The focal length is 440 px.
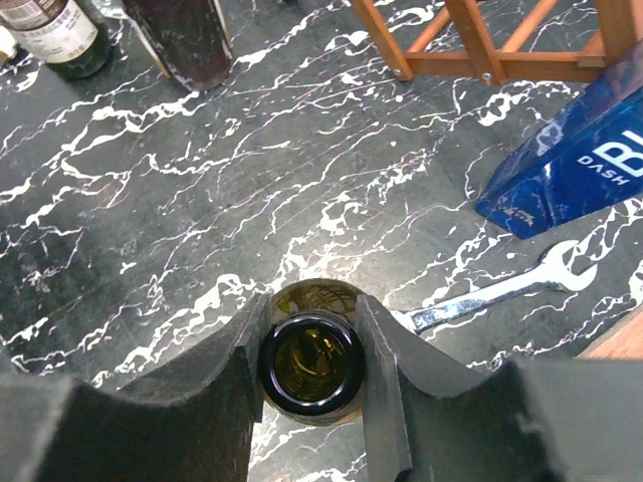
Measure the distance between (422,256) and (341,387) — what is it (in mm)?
304

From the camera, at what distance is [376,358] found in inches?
3.91

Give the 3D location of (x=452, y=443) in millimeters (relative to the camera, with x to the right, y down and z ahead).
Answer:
(16, 24, 52)

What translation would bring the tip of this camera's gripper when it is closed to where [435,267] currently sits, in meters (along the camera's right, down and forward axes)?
(0.110, 0.005, 0.262)

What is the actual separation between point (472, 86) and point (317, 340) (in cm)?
39.9

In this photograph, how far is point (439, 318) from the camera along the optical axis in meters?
0.40

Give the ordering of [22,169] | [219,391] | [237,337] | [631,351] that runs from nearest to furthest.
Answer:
[219,391] < [237,337] < [631,351] < [22,169]

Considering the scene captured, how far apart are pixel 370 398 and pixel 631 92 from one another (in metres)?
0.20

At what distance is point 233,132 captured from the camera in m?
0.43

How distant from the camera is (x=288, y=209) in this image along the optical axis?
42.1 centimetres

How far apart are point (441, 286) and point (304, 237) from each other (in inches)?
5.37

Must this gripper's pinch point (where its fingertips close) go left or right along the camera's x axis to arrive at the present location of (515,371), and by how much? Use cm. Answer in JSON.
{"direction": "right", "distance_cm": 1.9}

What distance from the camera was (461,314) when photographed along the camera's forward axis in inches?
15.80

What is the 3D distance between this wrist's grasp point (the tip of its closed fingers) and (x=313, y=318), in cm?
2.2

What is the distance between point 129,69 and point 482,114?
14.35 inches

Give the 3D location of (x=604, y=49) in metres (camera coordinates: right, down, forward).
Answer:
(0.179, -0.121, 0.275)

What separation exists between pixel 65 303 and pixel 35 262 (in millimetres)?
51

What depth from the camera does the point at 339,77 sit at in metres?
0.45

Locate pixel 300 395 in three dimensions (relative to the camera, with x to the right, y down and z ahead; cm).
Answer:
(-0.6, 4.4, 12.3)

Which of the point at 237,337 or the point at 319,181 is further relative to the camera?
the point at 319,181

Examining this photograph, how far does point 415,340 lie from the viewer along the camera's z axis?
0.320 feet

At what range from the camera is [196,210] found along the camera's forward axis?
1.380ft

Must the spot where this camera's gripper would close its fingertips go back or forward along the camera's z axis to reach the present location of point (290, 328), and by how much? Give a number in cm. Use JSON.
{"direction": "back", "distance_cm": 2.3}

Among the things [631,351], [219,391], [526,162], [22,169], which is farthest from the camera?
[22,169]

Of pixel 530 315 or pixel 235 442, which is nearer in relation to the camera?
pixel 235 442

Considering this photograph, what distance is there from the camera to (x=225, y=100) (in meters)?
0.44

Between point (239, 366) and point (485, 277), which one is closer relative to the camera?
point (239, 366)
